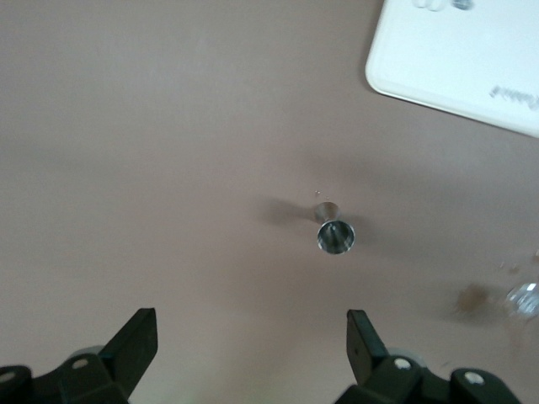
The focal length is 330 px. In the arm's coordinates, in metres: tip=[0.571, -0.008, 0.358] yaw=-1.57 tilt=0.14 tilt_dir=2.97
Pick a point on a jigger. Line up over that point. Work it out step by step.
Jigger: at (335, 233)
Spot straight below the gripper: (271, 192)
Offset right in the image ~ 0.084 m
Offset up in the image ~ -0.032 m
Image right, in the arm's axes = (cos(yaw), sin(yaw)) = (cos(-1.57), sin(-1.57)) = (0.001, -1.000)
Image up, in the arm's axes = (-sin(yaw), cos(yaw)) = (1.000, 0.001)
Move = offset right * image right + offset up * image up = 0.084 * (0.001, -1.000) + (-0.032) * (1.000, 0.001) = (-0.032, -0.084) m
Goal = tip + move = (0.571, -0.008) + (-0.032, -0.084) = (0.539, -0.092) m
Length of the move = sqrt((-0.032)**2 + (-0.084)**2) = 0.090 m
Lined up to begin with (within 0.02 m)? 0.090 >= 0.02, so no
